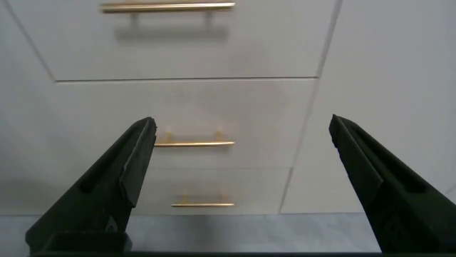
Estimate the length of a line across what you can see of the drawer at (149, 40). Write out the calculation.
Actual size ≈ 41.9 cm
Opposite edges: (31, 40), (325, 40)
Apparent size = 325 - 31 = 294 px
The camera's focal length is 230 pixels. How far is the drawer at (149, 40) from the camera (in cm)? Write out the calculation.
Depth = focal length × actual size / apparent size = 230 × 41.9 / 294 = 32.8 cm
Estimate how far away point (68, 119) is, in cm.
42.7
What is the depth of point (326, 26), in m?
0.34
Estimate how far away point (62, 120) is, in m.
0.43
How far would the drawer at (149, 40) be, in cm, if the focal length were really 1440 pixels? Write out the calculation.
Depth = focal length × actual size / apparent size = 1440 × 41.9 / 294 = 205.2 cm
